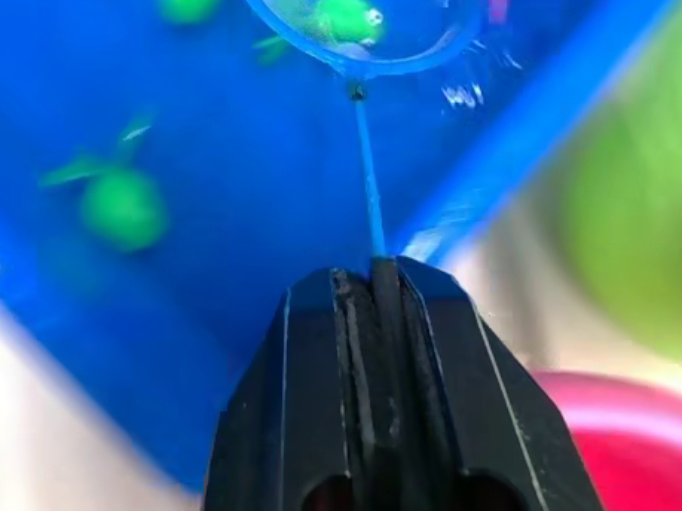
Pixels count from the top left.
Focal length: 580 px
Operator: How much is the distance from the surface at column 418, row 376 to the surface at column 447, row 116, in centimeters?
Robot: ~12.3 cm
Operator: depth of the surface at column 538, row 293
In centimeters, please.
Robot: ~18.6 cm
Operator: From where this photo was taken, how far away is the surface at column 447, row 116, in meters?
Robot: ~0.174 m
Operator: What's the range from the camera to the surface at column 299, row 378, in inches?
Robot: ~2.5 in
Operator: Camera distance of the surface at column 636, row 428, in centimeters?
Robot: ~10.7 cm
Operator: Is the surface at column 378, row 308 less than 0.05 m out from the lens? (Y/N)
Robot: N
